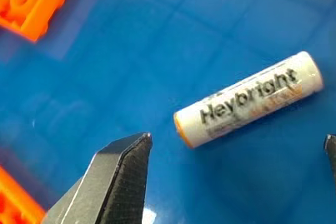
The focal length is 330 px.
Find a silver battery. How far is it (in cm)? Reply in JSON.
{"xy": [249, 99], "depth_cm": 10.7}
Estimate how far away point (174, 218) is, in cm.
11.3
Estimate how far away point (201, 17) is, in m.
0.138
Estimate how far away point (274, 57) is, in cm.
12.1
